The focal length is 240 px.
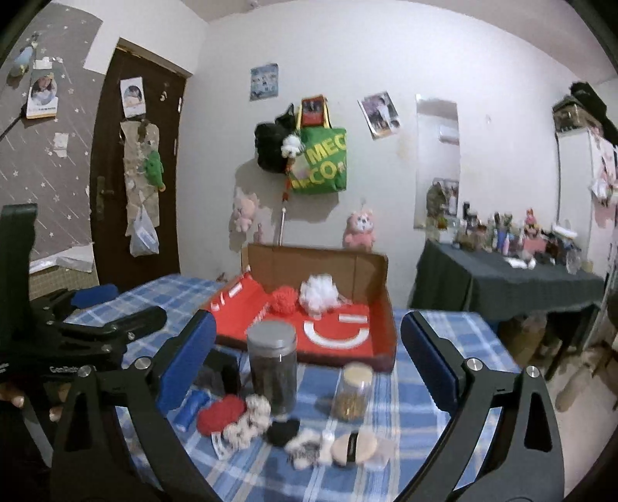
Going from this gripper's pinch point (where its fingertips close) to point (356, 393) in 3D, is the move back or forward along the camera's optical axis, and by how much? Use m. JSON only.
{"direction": "forward", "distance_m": 0.108}

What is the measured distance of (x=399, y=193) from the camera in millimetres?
1362

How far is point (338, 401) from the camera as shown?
0.830ft

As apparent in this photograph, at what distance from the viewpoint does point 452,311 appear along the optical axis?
0.844 metres

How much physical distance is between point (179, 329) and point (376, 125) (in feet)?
4.751

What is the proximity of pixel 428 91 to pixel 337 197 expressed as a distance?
38.29 inches

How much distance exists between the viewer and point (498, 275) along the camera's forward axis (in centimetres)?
72.2

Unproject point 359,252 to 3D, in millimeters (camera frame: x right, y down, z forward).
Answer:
(127, 15, 568)

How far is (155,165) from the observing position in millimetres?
1303

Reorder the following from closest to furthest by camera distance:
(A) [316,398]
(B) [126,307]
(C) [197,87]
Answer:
(A) [316,398]
(B) [126,307]
(C) [197,87]

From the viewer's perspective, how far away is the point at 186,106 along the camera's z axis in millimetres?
1534

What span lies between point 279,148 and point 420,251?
106.6 cm

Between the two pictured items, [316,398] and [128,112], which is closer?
[316,398]

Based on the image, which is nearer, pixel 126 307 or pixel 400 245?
pixel 126 307

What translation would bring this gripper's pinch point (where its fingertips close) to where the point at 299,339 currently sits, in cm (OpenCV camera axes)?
(-1.7, 14.4, 30.8)

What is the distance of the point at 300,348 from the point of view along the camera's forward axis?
0.410 meters

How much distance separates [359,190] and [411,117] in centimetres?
60.7

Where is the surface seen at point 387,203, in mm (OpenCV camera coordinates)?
(492, -262, 1394)

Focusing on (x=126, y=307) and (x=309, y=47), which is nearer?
(x=126, y=307)

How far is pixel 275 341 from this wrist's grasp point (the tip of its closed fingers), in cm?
13.1

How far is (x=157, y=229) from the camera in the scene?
1.534m

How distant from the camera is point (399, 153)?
4.295 feet

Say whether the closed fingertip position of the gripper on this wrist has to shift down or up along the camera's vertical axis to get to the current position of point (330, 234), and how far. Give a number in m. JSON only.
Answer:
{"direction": "up", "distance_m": 0.108}

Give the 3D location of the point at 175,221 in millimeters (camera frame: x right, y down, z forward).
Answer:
(-1075, -200, 1739)

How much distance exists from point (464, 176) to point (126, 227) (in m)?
2.209

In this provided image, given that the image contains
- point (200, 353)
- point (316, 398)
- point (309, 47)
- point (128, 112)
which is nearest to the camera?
point (200, 353)

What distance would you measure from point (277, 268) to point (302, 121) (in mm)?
1038
